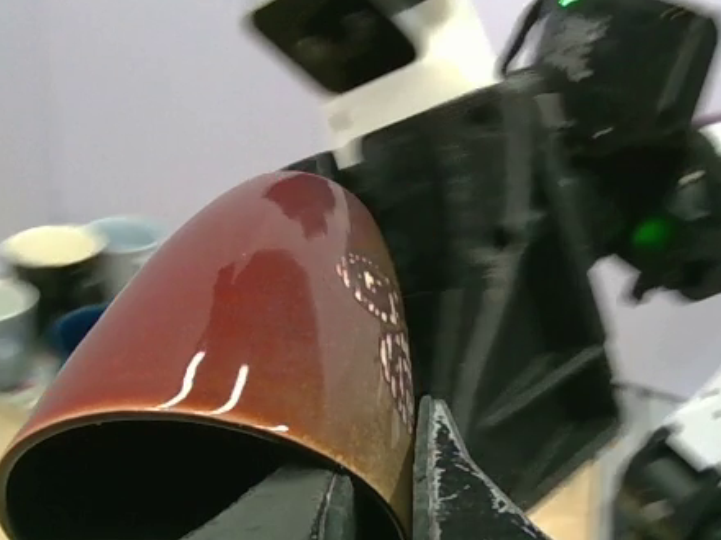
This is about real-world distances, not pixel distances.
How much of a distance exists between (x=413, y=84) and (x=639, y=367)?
26.57 inches

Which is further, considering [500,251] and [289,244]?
[500,251]

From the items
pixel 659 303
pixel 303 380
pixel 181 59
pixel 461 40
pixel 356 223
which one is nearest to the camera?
pixel 303 380

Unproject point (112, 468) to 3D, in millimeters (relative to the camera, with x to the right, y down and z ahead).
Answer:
(-45, 36, 132)

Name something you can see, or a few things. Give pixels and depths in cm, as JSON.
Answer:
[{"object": "dark red mug", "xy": [249, 324], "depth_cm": 11.4}]

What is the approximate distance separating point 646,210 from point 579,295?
4.90 inches

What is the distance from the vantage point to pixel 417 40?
0.705 feet

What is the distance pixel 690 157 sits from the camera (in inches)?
11.46

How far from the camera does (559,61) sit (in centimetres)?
25.1

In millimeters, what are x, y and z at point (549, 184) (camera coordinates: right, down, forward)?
(52, -23, 189)

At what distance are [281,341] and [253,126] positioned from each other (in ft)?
2.455

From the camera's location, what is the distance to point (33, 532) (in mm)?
120

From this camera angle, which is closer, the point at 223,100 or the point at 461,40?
the point at 461,40

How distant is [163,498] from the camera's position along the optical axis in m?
0.137

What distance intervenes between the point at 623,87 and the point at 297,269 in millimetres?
169

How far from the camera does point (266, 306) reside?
118mm

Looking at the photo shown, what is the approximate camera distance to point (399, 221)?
0.217 meters

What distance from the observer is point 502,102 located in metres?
0.181
